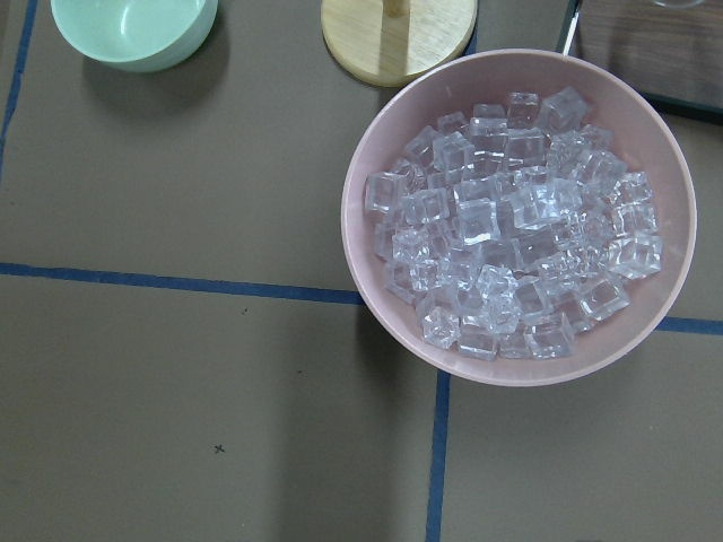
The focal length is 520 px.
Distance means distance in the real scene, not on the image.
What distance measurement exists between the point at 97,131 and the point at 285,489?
0.340 metres

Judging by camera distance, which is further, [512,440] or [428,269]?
[512,440]

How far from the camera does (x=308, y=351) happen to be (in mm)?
406

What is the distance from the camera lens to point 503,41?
42.5cm

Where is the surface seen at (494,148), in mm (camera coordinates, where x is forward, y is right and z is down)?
(350, 88, -81)

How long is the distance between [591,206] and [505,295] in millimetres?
79

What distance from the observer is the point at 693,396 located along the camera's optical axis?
1.213 feet

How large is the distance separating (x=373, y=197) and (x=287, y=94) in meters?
0.150

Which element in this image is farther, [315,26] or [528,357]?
[315,26]

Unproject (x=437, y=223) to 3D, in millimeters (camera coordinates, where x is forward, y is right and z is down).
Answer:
(349, 50, -31)

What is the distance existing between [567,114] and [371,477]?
11.33 inches

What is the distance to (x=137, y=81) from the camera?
458 mm

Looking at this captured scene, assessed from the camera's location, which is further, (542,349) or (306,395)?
(306,395)

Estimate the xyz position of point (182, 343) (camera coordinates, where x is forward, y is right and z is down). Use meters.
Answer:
(0.419, -0.145, 0.060)

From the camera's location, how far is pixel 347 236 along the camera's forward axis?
1.047 ft

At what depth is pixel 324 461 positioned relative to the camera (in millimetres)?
393

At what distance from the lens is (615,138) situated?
33.5cm

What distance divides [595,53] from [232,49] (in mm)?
299

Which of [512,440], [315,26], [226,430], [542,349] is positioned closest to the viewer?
[542,349]

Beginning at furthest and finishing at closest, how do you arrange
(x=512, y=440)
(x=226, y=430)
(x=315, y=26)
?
(x=315, y=26), (x=226, y=430), (x=512, y=440)

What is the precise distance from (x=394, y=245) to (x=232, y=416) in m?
0.187

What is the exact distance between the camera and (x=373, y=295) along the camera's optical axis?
0.325 meters

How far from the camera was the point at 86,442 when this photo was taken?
41.6 centimetres
